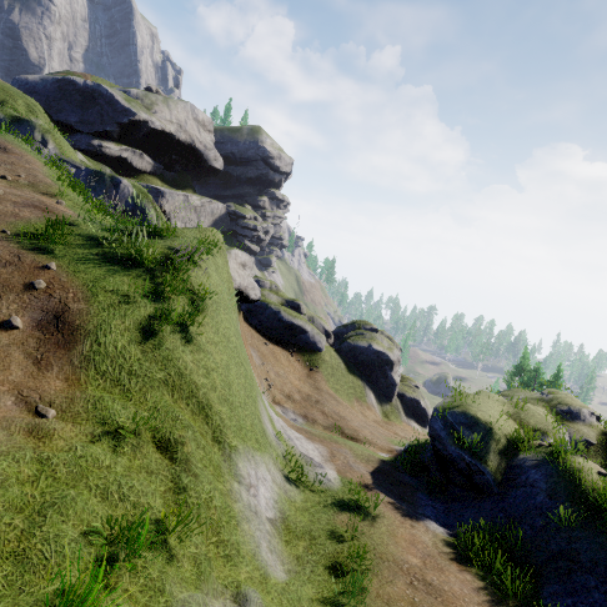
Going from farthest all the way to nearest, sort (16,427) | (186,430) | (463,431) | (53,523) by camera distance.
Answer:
1. (463,431)
2. (186,430)
3. (16,427)
4. (53,523)

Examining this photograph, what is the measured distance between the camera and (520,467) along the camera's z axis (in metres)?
12.8

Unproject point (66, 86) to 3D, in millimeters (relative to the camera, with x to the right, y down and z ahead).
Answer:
(-28382, -25922, 47857)

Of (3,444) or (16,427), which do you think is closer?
(3,444)

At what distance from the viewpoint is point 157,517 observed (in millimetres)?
5784

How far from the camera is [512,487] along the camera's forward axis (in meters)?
12.4

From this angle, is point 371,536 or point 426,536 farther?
point 426,536

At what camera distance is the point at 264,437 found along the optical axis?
36.7 ft

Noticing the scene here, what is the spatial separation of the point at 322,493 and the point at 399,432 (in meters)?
17.2

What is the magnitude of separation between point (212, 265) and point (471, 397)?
39.8 ft

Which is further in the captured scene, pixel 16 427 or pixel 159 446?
pixel 159 446

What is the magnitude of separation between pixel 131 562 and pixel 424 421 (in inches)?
1322

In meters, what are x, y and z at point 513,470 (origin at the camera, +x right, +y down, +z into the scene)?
(6.78, 5.39, 12.91)

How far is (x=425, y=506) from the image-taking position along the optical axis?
12.8 metres

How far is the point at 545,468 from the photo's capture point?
12164mm

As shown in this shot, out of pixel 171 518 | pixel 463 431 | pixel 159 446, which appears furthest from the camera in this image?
pixel 463 431

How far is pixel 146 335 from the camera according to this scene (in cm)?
814

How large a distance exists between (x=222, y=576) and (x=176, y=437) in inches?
91.9

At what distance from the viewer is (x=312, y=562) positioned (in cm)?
882

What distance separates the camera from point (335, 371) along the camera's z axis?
28601mm

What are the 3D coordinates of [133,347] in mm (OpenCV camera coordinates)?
(-3331, 870, 7755)

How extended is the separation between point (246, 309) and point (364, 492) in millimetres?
17378

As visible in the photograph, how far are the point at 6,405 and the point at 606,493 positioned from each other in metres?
12.7
